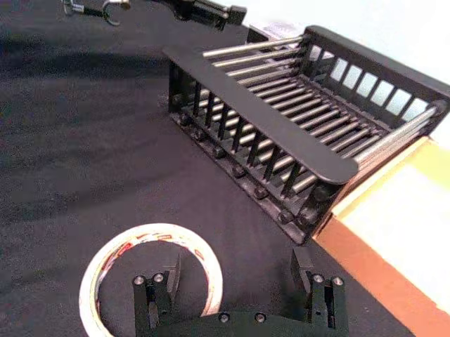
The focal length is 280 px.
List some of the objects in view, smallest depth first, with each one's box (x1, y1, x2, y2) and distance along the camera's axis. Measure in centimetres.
- white tape roll: [79, 223, 223, 337]; 18.9 cm
- cardboard box: [314, 137, 450, 337]; 25.7 cm
- black metal dish rack: [165, 26, 450, 244]; 35.9 cm

